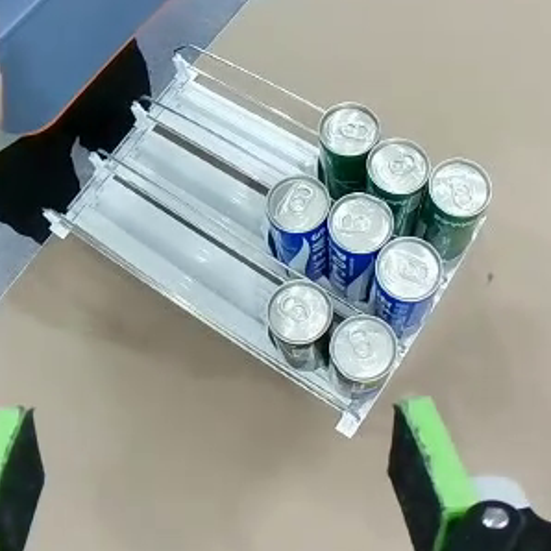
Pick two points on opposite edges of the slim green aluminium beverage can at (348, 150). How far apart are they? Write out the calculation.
Real size ≈ 4.1 cm
Opposite edges: (320, 150), (370, 150)
Size in the image = 370 - 320 = 50 px
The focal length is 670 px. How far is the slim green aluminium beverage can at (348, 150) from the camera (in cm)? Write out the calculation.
Distance = focal length * real size / size in the image = 670 * 4.1 / 50 = 54.9 cm
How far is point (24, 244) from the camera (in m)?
1.723
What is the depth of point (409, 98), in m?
0.709
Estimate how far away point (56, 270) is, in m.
0.691
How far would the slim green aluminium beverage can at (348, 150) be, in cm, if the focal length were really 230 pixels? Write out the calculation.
Distance = focal length * real size / size in the image = 230 * 4.1 / 50 = 18.9 cm
